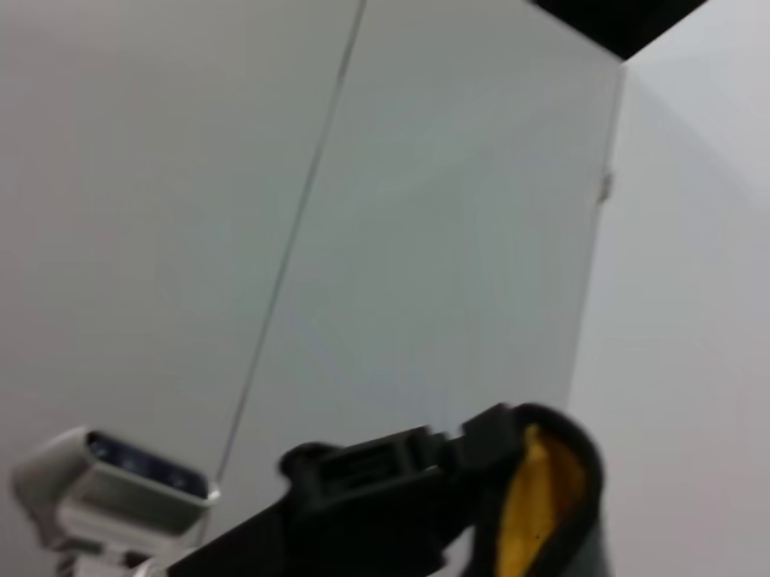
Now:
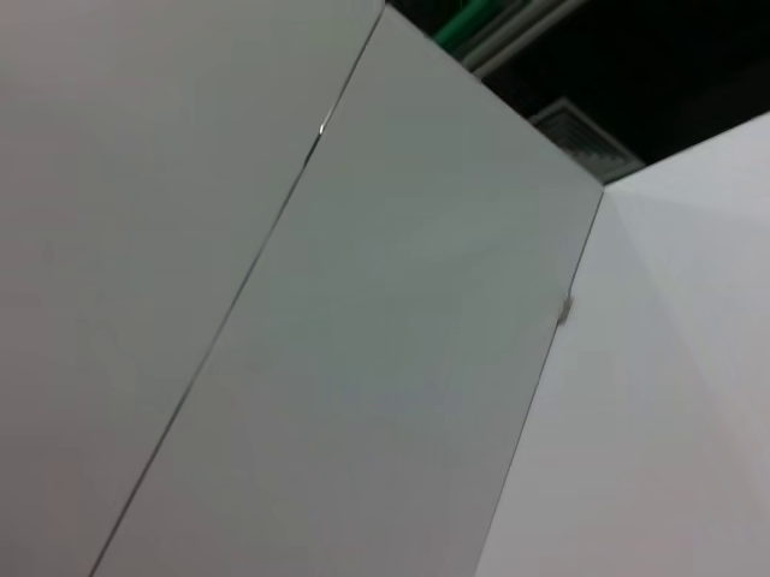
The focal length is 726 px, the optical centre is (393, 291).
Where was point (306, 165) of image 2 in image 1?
[341, 76]
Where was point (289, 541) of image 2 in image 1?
[394, 425]
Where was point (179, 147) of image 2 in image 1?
[224, 73]
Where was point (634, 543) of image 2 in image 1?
[721, 365]
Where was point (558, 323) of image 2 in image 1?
[602, 200]
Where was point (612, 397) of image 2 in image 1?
[672, 247]
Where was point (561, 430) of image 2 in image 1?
[626, 292]
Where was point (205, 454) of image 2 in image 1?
[304, 356]
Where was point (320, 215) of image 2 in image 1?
[364, 123]
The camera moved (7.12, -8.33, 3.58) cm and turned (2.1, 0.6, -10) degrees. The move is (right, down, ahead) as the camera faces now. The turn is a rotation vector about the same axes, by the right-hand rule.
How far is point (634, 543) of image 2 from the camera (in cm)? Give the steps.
Same point in image 1: (721, 365)
Lens distortion: small
Corrected for the turn = (721, 365) rotated by (-2.1, -0.6, 10) degrees = (694, 447)
Parallax in y = 447 - 543 = -96 px
Pixels from centre = 447 - 291 = 156 px
Depth = (focal length · move down - pixels from centre · move ahead) / parallax = (726 · (-8.33) - 156 · 3.58) / (-96) = (-6047.58 - 558.48) / (-96) = -6606.06 / (-96) = 68.8 cm
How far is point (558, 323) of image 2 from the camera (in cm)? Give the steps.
Same point in image 1: (602, 200)
Lens distortion: small
Corrected for the turn = (602, 200) rotated by (-2.1, -0.6, 10) degrees = (603, 264)
Parallax in y = 264 - 323 = -59 px
Pixels from centre = 264 - 291 = -27 px
Depth = (focal length · move down - pixels from centre · move ahead) / parallax = (726 · (-8.33) - (-27) · 3.58) / (-59) = (-6047.58 - (-96.66)) / (-59) = -5950.92 / (-59) = 100.9 cm
